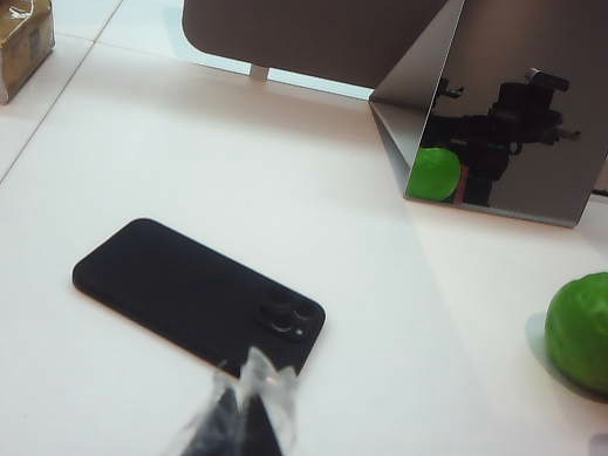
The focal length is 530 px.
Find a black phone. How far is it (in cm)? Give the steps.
Position in the image: (191, 294)
Edge pixels: (97, 248), (307, 355)
Span in pixels = √((307 − 97)² + (355 − 248)²) = 236 px
True span ≈ 16.1 cm
Depth = focal length × true span ÷ span in pixels = 530 × 16.1 ÷ 236 = 36.2 cm
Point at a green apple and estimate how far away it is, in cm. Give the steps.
Position in the image: (600, 327)
Edge pixels: (600, 273), (600, 393)
Span in pixels = 393 − 273 = 120 px
True span ≈ 8.2 cm
Depth = focal length × true span ÷ span in pixels = 530 × 8.2 ÷ 120 = 36.2 cm
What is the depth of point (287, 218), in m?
0.463
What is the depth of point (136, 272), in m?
0.360
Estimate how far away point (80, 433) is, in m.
0.277
